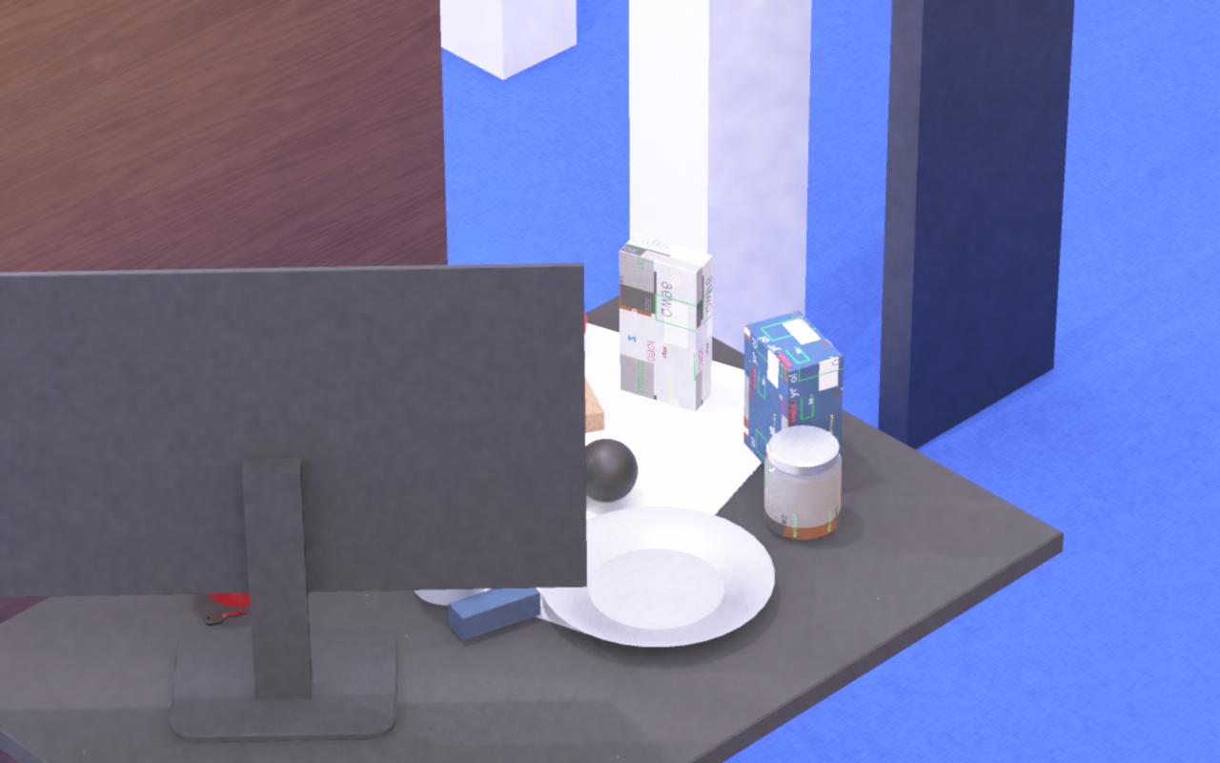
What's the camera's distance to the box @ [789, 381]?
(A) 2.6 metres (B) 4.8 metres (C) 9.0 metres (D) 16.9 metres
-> B
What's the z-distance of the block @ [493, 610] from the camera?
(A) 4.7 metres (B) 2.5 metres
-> A
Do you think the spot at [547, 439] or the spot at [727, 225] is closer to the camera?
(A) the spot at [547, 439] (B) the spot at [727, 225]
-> A
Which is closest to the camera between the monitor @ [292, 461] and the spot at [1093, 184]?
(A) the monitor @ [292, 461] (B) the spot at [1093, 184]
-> A
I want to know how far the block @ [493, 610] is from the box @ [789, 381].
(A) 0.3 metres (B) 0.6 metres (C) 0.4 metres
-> C
